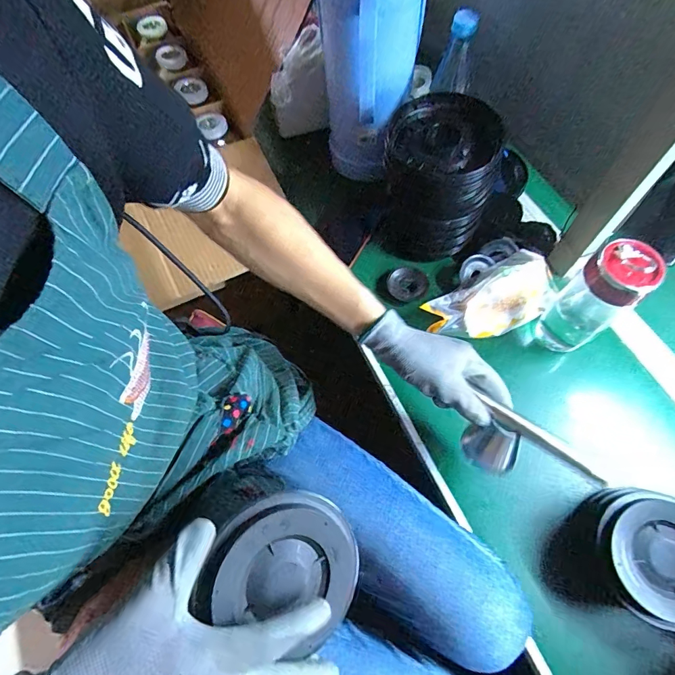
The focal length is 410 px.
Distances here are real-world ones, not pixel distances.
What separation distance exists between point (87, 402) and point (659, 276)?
0.532 meters

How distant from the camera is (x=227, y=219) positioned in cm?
38.1

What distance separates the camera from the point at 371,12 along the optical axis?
0.444 metres

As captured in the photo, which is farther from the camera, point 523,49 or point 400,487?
point 523,49

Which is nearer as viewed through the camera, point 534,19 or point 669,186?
point 534,19

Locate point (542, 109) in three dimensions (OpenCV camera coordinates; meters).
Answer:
(0.292, -0.324, 0.576)

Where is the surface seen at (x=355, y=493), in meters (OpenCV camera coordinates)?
(0.018, 0.158, 0.412)

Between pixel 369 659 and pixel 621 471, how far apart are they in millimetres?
430

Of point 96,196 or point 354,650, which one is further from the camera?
point 354,650

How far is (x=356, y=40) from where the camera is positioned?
0.491 m

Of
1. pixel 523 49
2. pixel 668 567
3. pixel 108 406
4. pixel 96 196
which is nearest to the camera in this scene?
pixel 96 196

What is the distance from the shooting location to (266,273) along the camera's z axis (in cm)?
41.6

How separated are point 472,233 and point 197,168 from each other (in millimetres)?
442

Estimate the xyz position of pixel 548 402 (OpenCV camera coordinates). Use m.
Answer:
(0.317, 0.097, 0.608)

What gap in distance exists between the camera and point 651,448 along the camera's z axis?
0.547m

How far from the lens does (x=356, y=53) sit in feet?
1.669

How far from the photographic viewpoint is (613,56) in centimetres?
48.3

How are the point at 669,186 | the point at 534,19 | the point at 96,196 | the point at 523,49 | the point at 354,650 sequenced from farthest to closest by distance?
the point at 669,186, the point at 523,49, the point at 534,19, the point at 354,650, the point at 96,196

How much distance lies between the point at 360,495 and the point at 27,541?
27.2 centimetres

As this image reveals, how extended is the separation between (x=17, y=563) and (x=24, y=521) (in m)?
0.024

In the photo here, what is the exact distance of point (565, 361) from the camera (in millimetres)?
589

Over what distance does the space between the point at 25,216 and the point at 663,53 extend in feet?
2.097

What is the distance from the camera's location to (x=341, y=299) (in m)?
0.413
